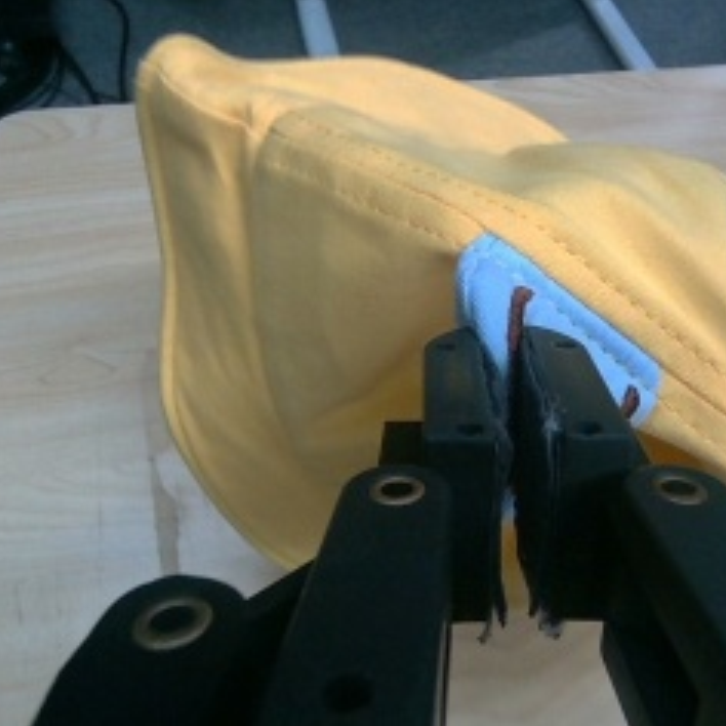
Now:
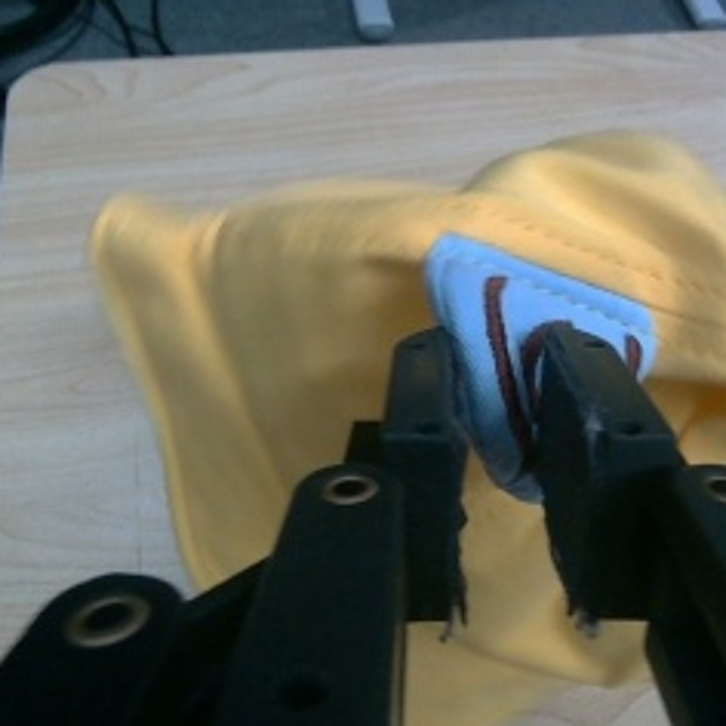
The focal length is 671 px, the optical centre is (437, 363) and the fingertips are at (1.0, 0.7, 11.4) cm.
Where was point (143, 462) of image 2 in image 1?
[105, 439]
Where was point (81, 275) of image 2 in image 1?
[52, 285]
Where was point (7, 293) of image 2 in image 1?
out of view
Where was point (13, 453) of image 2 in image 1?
out of view
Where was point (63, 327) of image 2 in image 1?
[34, 329]
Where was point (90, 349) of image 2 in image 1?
[59, 346]
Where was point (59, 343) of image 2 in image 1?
[31, 342]
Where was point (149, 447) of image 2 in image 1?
[114, 426]
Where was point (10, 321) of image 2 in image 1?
out of view
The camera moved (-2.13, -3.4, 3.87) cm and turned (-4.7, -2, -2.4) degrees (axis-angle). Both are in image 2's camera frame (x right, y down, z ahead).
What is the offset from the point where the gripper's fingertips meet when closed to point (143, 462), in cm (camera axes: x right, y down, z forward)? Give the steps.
Same point in image 1: (105, 439)
Lens distortion: small
Corrected for the turn = (105, 439) rotated by (4.7, 2, 2.4) degrees = (134, 370)
Disparity in y = 370 − 462 = -92 px
Pixels from centre = 370 − 363 = 7 px
Depth = (focal length × move down − pixels from centre × move ahead) / disparity = (671 × (-3.4) − 7 × 3.87) / (-92) = (-2281.4 − 27.09) / (-92) = -2308.49 / (-92) = 25.1 cm
Right of the camera = (x − centre x) × depth / focal length = (143 − 437) × 25.1 / 671 = -11.0 cm
Down from the camera = (y − centre y) × depth / focal length = (462 − 363) × 25.1 / 671 = 3.7 cm
From the fingertips = (right, down, depth) − fingertips = (-11.0, 3.7, 25.1) − (1.0, 0.7, 11.4) = (-12.0, 3.0, 13.7) cm
Would closing now pinch that exact spot? no
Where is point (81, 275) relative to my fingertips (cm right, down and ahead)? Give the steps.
Same point in image 1: (52, 285)
Lens distortion: small
Corrected for the turn = (52, 285) rotated by (4.7, 2, 2.4) degrees = (82, 215)
Disparity in y = 215 − 275 = -60 px
Pixels from centre = 215 − 363 = -148 px
Depth = (focal length × move down − pixels from centre × move ahead) / disparity = (671 × (-3.4) − (-148) × 3.87) / (-60) = (-2281.4 − (-572.76)) / (-60) = -1708.64 / (-60) = 28.5 cm
Right of the camera = (x − centre x) × depth / focal length = (81 − 437) × 28.5 / 671 = -15.1 cm
Down from the camera = (y − centre y) × depth / focal length = (275 − 363) × 28.5 / 671 = -3.7 cm
From the fingertips = (right, down, depth) − fingertips = (-15.1, -3.7, 28.5) − (1.0, 0.7, 11.4) = (-16.1, -4.4, 17.1) cm
Would closing now pinch that exact spot? no
